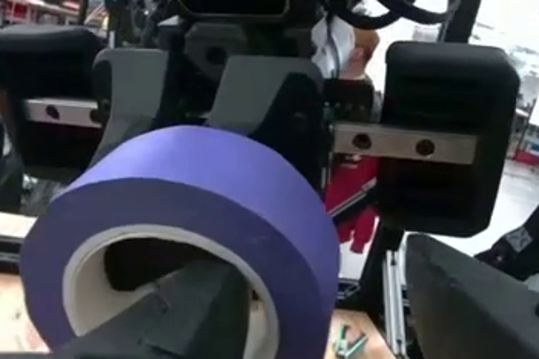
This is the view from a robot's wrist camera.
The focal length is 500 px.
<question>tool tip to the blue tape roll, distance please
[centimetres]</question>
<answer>about 4.0 cm</answer>
